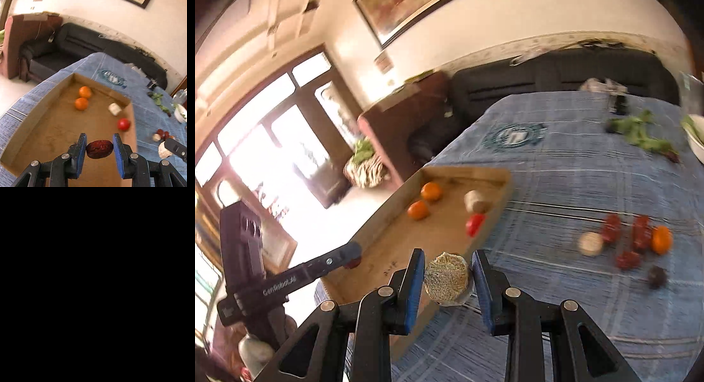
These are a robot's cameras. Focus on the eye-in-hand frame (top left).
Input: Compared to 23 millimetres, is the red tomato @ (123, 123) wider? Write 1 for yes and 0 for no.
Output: 1
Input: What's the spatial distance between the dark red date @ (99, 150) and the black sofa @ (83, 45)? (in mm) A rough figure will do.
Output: Around 1501 millimetres.
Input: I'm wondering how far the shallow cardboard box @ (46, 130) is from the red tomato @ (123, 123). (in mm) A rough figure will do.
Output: Around 180 millimetres.
